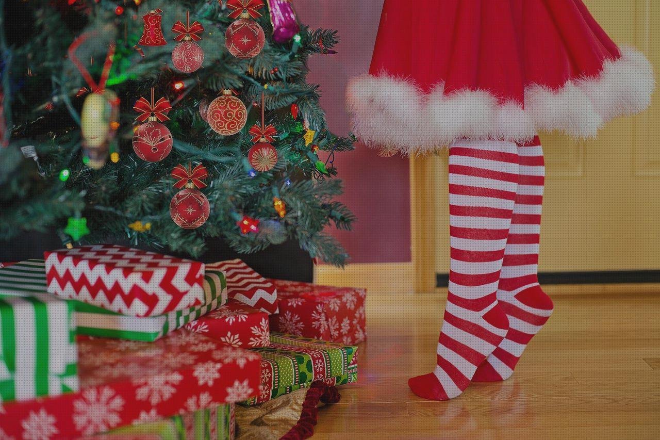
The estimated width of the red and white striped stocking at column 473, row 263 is 0.08 m.
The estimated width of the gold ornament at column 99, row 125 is 0.06 m.
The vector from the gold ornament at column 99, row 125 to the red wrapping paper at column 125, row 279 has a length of 0.28 m.
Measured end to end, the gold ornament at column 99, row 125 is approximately 0.12 m.
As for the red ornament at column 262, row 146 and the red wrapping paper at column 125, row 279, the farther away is the red ornament.
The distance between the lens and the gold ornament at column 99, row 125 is 1.43 m.
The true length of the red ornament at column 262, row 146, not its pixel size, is 0.13 m.
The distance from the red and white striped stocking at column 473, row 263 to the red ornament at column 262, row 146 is 0.39 m.
